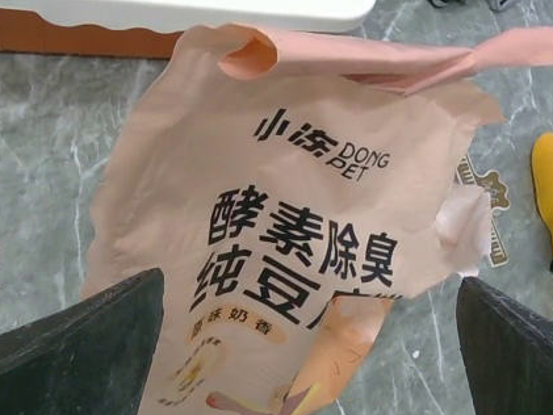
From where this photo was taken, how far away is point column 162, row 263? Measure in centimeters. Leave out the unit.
17.0

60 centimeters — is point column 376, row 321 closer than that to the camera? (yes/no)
Yes.

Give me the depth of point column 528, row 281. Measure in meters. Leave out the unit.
0.499

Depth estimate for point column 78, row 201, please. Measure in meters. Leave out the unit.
0.373

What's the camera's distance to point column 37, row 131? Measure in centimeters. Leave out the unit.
38.2

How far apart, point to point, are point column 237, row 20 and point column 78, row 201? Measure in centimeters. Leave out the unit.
16.6

